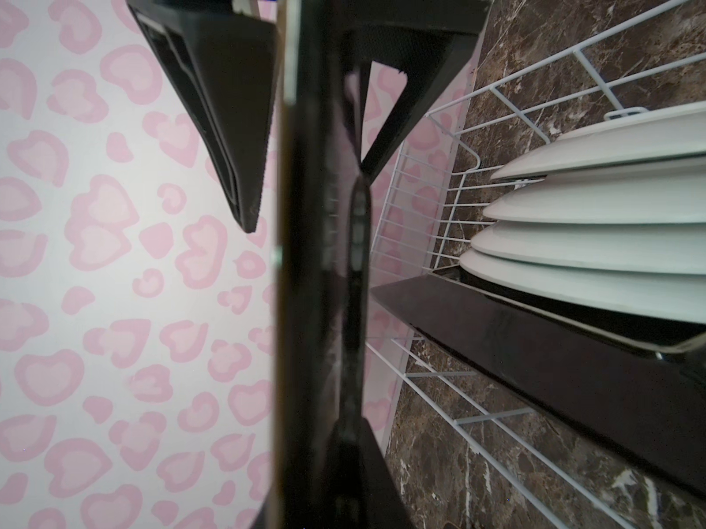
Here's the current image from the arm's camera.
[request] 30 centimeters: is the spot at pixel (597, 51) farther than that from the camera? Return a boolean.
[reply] True
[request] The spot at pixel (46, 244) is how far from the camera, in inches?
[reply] 13.9 inches.
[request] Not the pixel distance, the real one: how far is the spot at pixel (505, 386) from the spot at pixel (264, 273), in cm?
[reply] 38.9 centimeters.
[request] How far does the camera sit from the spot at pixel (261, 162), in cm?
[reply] 9.6 centimeters.
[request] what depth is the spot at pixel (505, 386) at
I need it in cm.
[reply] 13.3 centimeters.
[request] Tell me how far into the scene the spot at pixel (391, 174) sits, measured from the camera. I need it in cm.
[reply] 54.1 centimeters.
